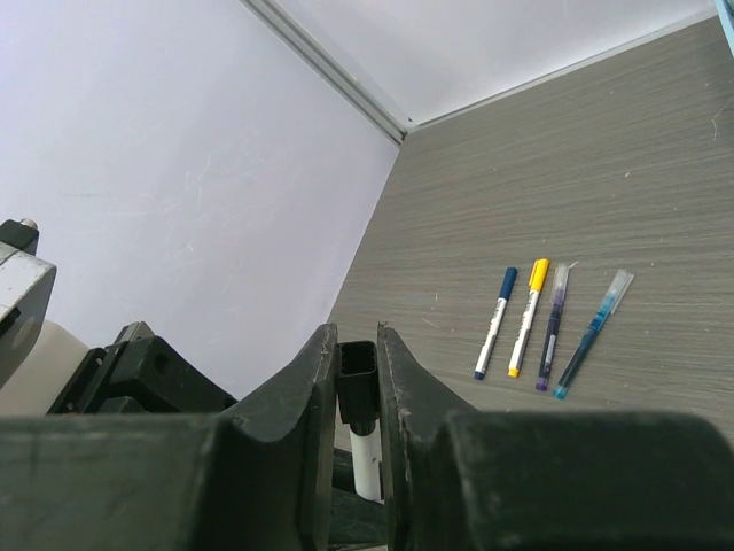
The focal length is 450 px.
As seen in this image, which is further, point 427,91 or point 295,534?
point 427,91

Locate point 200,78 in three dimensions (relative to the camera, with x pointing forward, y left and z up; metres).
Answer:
(0.735, 0.264, 0.332)

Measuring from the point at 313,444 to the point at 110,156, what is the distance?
0.709 meters

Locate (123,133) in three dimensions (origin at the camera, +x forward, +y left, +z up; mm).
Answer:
(662, 352, 218)

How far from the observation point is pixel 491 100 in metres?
0.743

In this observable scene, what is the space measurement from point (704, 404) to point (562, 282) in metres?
0.172

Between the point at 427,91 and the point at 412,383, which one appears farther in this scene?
the point at 427,91

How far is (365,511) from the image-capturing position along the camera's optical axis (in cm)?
16.4

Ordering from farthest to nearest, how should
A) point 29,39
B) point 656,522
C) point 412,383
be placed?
1. point 29,39
2. point 412,383
3. point 656,522

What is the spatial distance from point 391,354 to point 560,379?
374 millimetres

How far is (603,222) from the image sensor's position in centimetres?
47.6

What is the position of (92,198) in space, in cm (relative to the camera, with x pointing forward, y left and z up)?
(63.5, 38.2, 11.8)

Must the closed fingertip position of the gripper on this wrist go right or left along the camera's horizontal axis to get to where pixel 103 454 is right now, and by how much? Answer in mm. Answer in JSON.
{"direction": "left", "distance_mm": 17}

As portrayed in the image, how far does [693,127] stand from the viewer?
1.486ft

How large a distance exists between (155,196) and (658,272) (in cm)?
66.3

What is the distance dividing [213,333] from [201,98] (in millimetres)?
387

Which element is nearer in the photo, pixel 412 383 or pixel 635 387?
pixel 412 383

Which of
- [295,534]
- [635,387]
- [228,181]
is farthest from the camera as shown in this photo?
[228,181]

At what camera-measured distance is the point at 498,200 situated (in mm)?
608

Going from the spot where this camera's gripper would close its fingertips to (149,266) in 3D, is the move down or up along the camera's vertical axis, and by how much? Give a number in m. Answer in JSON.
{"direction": "up", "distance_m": 0.039}

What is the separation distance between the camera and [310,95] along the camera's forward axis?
2.841 ft

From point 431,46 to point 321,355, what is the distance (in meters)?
0.754

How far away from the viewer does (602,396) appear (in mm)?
395

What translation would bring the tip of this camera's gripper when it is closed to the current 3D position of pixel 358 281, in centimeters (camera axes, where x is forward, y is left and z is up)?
(61.3, 0.2, 1.6)

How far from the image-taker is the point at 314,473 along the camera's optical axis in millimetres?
77

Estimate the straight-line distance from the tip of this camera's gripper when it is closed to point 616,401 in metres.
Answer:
0.336

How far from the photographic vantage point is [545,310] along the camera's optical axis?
1.563 feet
